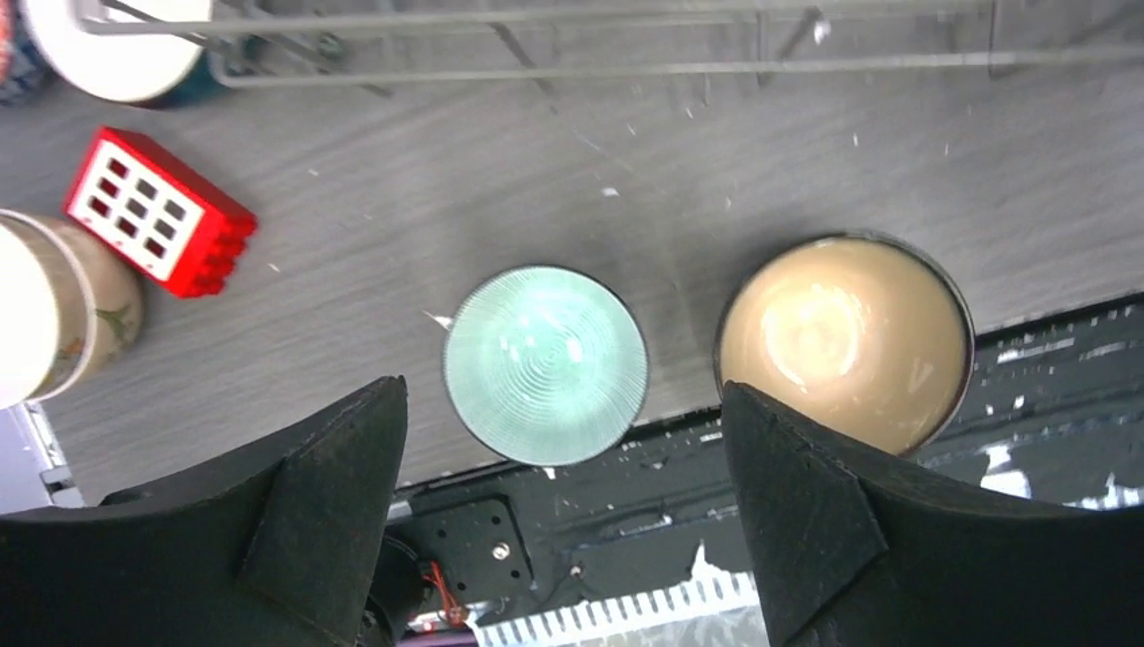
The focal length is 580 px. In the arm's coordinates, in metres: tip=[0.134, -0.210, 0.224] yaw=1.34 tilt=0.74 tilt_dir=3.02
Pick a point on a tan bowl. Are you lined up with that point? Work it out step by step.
Tan bowl: pixel (847, 326)
Spot straight below the gripper: (596, 319)
Error right in the image ≈ 0.137 m
Error up in the image ≈ -0.005 m
Image right, in the arm's axes = (cos(yaw), sin(yaw)) = (cos(1.34), sin(1.34)) = (0.229, 0.973)
Image up, in the arm's axes = (-sin(yaw), cos(yaw)) = (-0.973, 0.229)
Move = error right × image right + error up × image up = 0.137 × (0.229, 0.973) + (-0.005) × (-0.973, 0.229) = (0.036, 0.132) m
New position = tip + move = (0.134, -0.210) + (0.036, 0.132) = (0.170, -0.078) m
Distance to move = √(0.036² + 0.132²) = 0.137 m
Lined up (within 0.02 m)? 0.137 ≥ 0.02, so no
